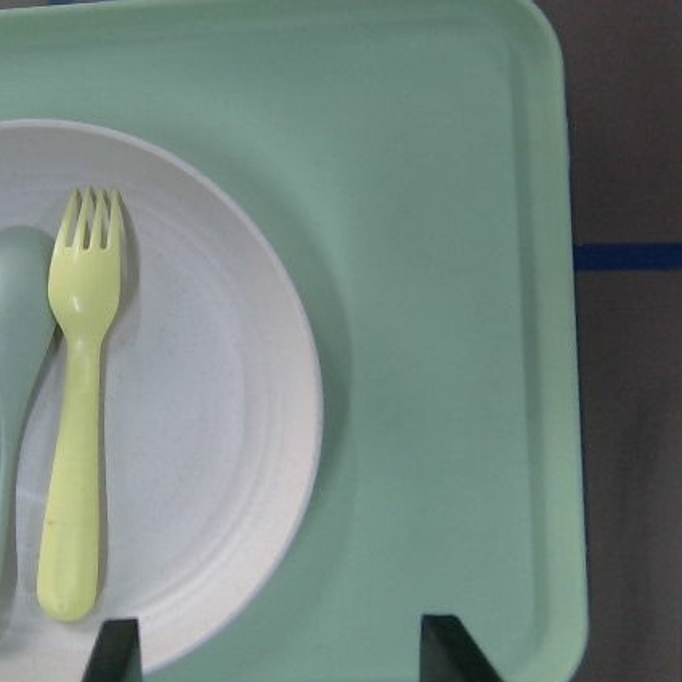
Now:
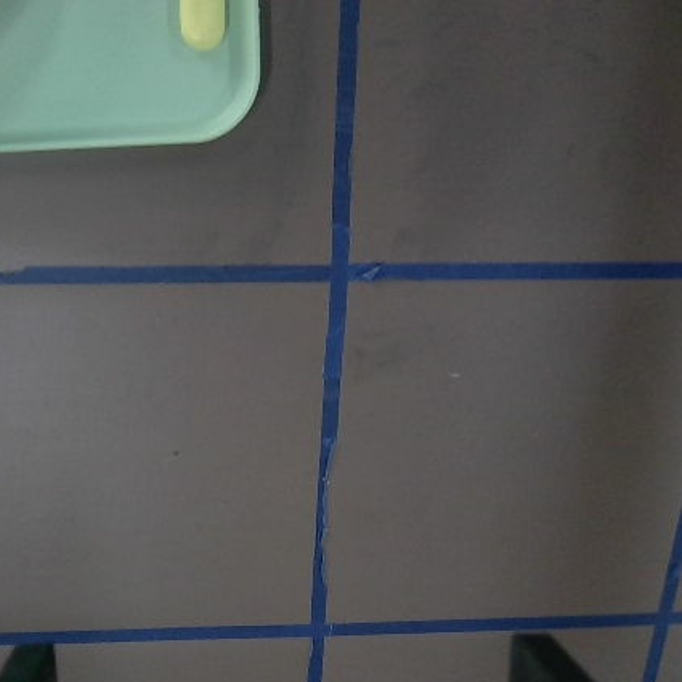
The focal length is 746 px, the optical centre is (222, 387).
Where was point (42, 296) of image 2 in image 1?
out of view
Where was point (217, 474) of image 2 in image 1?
out of view
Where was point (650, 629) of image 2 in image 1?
out of view
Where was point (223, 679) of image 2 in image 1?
out of view
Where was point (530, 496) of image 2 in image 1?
out of view
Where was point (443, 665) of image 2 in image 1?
out of view
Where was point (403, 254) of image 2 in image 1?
out of view
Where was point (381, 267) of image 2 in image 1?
out of view
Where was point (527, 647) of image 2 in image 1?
on the gripper
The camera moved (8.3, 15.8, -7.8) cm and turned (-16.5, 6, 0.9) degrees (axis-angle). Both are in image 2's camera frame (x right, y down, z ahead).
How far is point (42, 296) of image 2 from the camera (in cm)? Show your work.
Match in image 1: out of view, so can't triangulate
Estimated depth ≈ 41.0 cm
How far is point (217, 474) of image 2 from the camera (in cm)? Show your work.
Match in image 1: out of view, so can't triangulate
Estimated depth ≈ 44.9 cm
